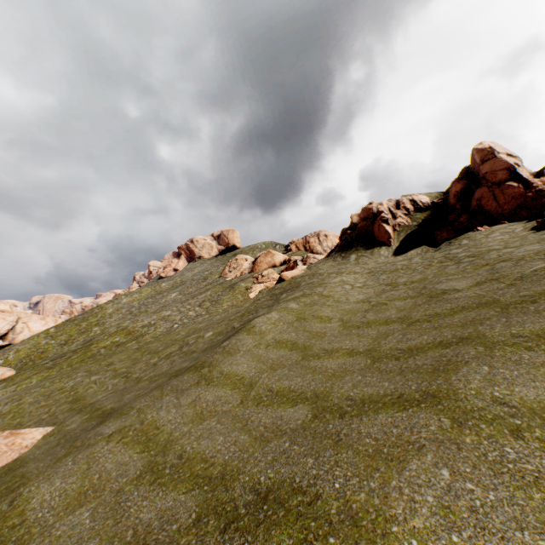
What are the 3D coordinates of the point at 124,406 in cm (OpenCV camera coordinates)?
(-648, 588, 1195)

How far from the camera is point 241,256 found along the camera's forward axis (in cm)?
7938

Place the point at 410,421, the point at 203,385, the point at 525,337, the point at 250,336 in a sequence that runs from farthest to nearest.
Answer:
the point at 250,336 → the point at 203,385 → the point at 525,337 → the point at 410,421

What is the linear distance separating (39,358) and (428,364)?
69.4m

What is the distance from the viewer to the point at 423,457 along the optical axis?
383cm

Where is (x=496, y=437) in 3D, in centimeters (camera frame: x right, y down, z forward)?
(321, 237, 392)

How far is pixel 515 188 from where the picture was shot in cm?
2220

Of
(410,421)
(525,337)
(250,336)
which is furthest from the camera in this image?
(250,336)

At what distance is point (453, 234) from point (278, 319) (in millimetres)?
19104

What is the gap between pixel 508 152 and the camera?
2380 centimetres

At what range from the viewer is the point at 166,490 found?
5.59m

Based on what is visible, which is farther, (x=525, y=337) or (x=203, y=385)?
(x=203, y=385)

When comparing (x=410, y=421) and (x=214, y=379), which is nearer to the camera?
(x=410, y=421)

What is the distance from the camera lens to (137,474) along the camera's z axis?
651 centimetres

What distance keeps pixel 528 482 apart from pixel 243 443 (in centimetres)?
510

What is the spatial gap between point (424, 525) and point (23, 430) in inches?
705

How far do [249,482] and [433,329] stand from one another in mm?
7598

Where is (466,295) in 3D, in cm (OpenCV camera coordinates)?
(803, 97, 1130)

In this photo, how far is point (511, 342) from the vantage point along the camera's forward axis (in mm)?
6484

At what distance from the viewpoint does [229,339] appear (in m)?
14.1

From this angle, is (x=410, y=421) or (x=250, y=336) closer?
(x=410, y=421)

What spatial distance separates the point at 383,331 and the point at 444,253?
44.4 feet

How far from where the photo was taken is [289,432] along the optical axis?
6.14 m
